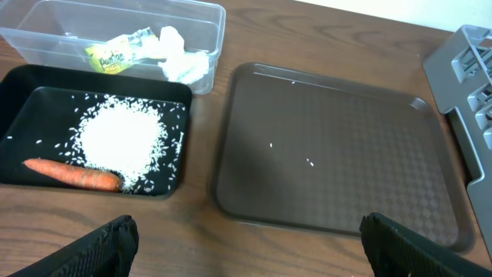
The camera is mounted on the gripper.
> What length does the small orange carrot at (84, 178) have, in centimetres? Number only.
13.4
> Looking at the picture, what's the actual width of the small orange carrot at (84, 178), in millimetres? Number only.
24
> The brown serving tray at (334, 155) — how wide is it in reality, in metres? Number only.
0.412
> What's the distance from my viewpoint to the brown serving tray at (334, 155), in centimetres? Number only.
42.0
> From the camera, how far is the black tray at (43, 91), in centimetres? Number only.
41.1
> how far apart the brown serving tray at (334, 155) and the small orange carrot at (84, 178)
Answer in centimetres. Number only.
37.3
